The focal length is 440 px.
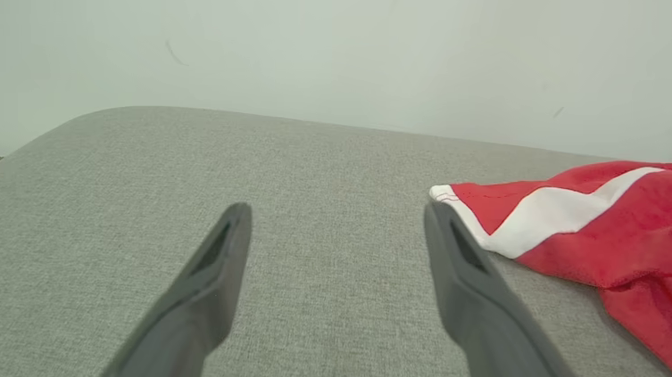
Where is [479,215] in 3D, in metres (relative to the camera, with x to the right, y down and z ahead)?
(0.098, 0.018, 0.304)

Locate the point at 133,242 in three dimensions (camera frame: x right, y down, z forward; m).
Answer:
(-0.126, 0.034, 0.269)

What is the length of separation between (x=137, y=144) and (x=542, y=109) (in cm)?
52.1

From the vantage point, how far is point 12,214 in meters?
0.293

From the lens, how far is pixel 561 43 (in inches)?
22.26

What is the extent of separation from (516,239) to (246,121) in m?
0.294

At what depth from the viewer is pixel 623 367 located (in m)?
0.224

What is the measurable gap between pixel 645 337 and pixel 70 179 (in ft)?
1.283

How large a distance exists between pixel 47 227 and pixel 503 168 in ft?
1.192

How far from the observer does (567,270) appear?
26.1cm

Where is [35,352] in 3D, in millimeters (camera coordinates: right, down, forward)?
(-145, 79, 207)

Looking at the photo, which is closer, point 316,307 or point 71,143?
point 316,307

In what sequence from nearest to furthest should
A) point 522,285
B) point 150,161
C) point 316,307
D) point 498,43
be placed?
point 316,307, point 522,285, point 150,161, point 498,43

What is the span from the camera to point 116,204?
0.996ft

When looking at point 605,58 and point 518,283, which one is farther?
point 605,58

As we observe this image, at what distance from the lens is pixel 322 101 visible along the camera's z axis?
24.36 inches

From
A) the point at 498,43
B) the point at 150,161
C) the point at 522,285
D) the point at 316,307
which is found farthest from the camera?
the point at 498,43

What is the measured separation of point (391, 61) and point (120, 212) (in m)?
0.412

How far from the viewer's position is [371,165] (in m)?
0.375

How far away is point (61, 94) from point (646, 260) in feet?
2.398

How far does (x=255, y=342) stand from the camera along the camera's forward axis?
21.9cm

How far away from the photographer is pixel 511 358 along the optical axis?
6.8cm

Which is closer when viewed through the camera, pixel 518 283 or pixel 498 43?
pixel 518 283
